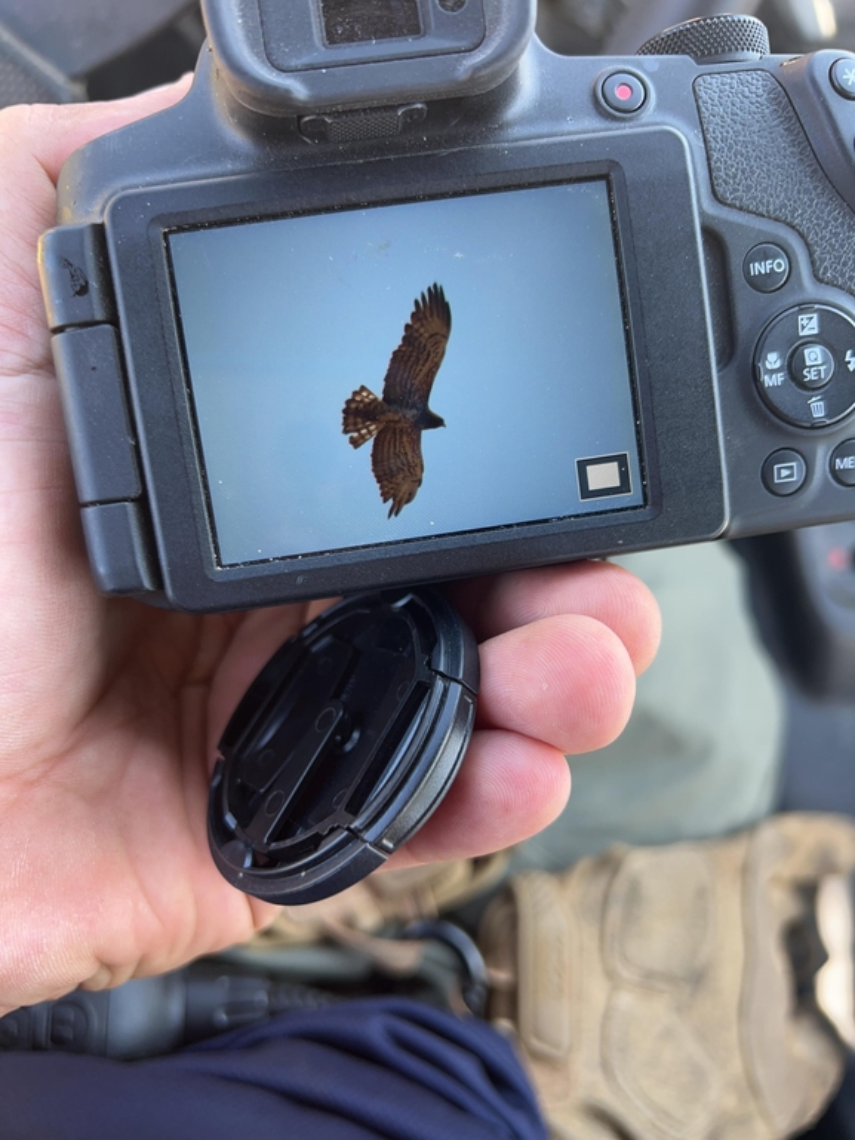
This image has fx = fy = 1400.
The camera lcd screen: how wide? (Unit: metres) Roughly is fine. Reply in plain English.
Answer: The width of the camera lcd screen is 0.06 meters.
How long is the control dial at x=713, y=40 in actual size? (Unit: metres) Roughly is fine. Reply in plain English.
Answer: Judging from the image, the control dial at x=713, y=40 is about 0.02 meters long.
How far off is the control dial at x=713, y=40 from whoever took this picture? (Unit: metres) Roughly is fine. Reply in plain English.
Answer: Along the camera's viewing axis, the control dial at x=713, y=40 is 0.21 meters out.
How far does the black lens cap lie from the point of view of this shot? (Unit: metres) Roughly is fine. Reply in plain English.
Answer: The distance between the lens and the black lens cap is 0.21 meters.
